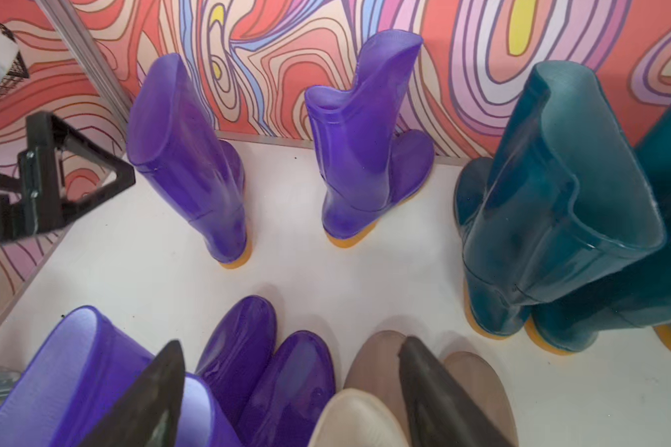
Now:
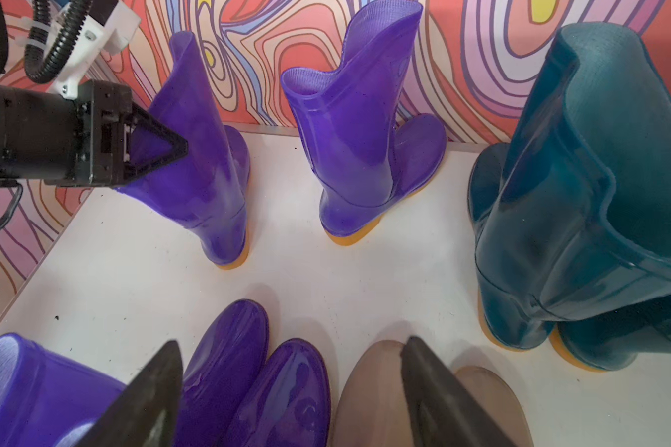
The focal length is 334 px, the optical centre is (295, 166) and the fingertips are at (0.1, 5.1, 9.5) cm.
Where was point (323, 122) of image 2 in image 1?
[338, 134]
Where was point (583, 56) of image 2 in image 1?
[553, 87]
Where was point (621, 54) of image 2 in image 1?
[581, 87]
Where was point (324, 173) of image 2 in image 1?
[334, 180]
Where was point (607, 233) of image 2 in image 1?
[573, 223]
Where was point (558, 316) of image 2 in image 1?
[533, 299]
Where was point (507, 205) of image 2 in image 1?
[491, 210]
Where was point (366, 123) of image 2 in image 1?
[372, 136]
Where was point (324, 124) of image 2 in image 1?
[339, 136]
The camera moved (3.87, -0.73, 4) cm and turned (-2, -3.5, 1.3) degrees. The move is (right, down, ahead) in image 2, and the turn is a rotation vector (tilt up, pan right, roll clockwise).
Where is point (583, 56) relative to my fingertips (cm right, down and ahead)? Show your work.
In image 1: (553, 87)
Lens distortion: small
With the camera's turn undone = (553, 87) rotated by (2, 3.5, -1.3) degrees = (588, 64)
Parallax in y = 64 - 56 = 8 px, too small to triangulate
Estimated depth ≈ 21.5 cm
Right of the camera ≈ 18.6 cm
Down from the camera ≈ -6.6 cm
Offset = (right, down, depth) - fingertips = (18.6, -6.6, 21.5) - (0.1, 5.1, 9.5) = (18.5, -11.7, 12.0) cm
Would the fingertips close on that exact spot? no
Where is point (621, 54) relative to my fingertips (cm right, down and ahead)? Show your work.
In image 1: (581, 87)
Lens distortion: small
With the camera's turn undone = (581, 87) rotated by (2, 3.5, -1.3) degrees = (619, 62)
Parallax in y = 62 - 54 = 8 px, too small to triangulate
Estimated depth ≈ 20.6 cm
Right of the camera ≈ 20.2 cm
Down from the camera ≈ -6.5 cm
Offset = (right, down, depth) - fingertips = (20.2, -6.5, 20.6) - (0.1, 5.1, 9.5) = (20.1, -11.6, 11.1) cm
Would the fingertips close on that exact spot? no
